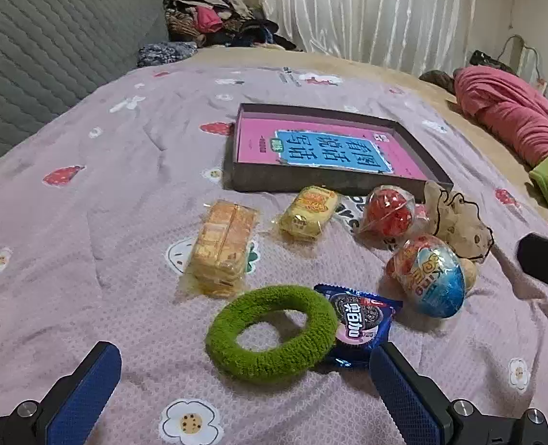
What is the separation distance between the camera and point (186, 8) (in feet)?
4.856

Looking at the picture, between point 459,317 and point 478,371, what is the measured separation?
0.053 metres

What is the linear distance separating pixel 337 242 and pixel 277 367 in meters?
0.156

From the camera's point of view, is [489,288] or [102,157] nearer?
[489,288]

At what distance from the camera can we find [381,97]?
30.33 inches

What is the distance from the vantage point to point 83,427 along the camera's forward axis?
2.38 inches

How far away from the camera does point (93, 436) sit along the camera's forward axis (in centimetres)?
11.3

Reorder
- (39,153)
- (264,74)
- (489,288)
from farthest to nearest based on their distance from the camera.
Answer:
(264,74) > (39,153) > (489,288)

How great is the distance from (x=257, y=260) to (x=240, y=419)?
0.135 meters

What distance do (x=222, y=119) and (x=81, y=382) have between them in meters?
0.502

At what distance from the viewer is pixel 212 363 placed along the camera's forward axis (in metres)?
0.168

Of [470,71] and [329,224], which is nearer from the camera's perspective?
[329,224]

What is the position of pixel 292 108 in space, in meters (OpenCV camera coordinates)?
(0.036, -0.210, 0.517)

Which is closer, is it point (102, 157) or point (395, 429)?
point (395, 429)

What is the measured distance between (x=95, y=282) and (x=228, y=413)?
14.7cm

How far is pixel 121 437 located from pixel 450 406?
0.536 feet

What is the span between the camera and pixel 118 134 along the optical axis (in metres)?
0.437

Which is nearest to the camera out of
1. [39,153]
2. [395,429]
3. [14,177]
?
[395,429]

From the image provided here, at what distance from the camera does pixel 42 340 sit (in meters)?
0.153

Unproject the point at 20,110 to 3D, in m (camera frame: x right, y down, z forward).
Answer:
(-0.556, -0.281, 0.454)

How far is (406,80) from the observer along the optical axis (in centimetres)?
127.2

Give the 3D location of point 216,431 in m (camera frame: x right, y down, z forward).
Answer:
(-0.030, 0.116, 0.134)

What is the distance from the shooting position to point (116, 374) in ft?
0.313
